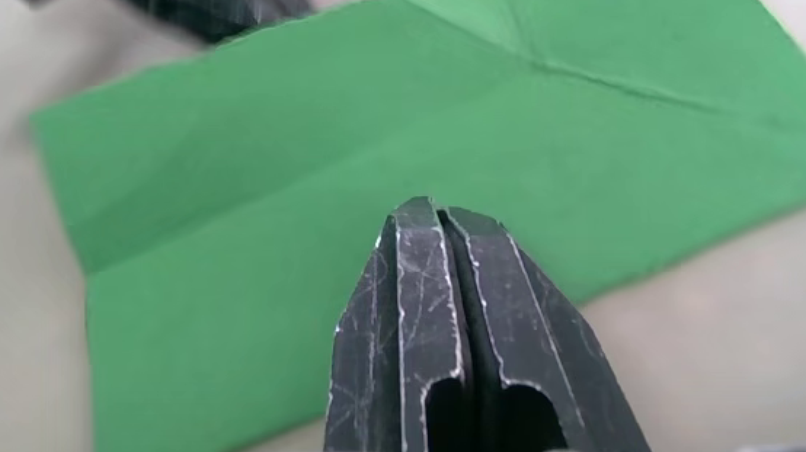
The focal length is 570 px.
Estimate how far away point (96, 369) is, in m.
0.10
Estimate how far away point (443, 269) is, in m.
0.07
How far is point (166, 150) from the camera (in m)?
0.12
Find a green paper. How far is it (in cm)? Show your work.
Position in the image: (600, 93)
Edges: (87, 304), (766, 12)
Size in the image = sqrt((766 - 87)**2 + (304 - 12)**2) = 739 px
Physical size ~ 16.6 cm
Distance = focal length * physical size / size in the image = 570 * 16.6 / 739 = 12.8 cm
